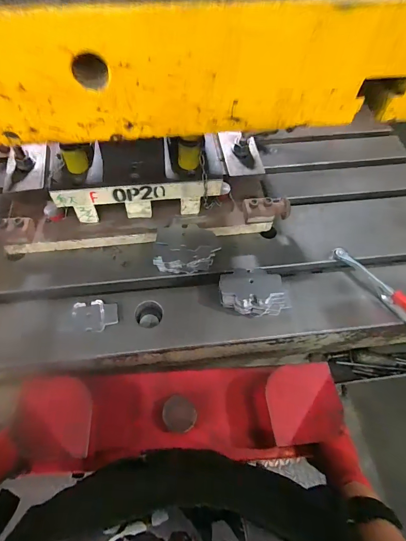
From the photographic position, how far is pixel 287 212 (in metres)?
0.668

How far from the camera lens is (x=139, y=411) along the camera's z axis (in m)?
0.630

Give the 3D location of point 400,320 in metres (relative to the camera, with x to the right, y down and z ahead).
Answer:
(0.370, 0.090, 0.638)

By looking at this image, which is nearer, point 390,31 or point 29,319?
point 390,31

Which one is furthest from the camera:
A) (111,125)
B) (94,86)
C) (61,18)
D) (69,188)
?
(69,188)

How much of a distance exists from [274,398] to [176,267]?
0.925 feet

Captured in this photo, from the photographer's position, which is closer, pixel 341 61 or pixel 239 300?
pixel 341 61

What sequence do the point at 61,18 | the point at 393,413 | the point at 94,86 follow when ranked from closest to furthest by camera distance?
1. the point at 61,18
2. the point at 94,86
3. the point at 393,413

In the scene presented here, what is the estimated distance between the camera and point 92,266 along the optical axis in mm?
634

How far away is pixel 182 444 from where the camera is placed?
0.610 meters

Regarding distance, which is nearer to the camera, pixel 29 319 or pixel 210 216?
pixel 29 319

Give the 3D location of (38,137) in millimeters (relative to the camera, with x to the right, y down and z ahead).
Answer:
(-124, -101, 228)

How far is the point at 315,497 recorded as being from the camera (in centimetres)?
31.6

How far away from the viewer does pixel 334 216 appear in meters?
0.778

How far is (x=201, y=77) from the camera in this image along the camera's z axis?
0.688 feet

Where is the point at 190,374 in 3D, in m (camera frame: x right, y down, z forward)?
(-0.027, 0.206, 0.664)

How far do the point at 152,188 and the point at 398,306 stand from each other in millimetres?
513

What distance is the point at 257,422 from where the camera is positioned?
2.081 ft

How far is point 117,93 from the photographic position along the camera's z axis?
210mm

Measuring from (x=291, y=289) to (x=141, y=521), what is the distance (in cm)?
46.8

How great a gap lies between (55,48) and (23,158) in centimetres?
56.4

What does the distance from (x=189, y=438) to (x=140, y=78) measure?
1.966 feet

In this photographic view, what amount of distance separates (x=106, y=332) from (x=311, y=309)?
0.379m
